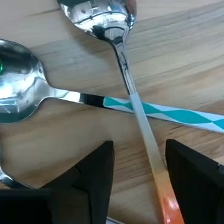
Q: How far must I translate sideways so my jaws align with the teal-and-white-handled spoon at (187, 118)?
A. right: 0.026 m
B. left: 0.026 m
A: A
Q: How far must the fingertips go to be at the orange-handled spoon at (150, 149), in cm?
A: 0.7 cm
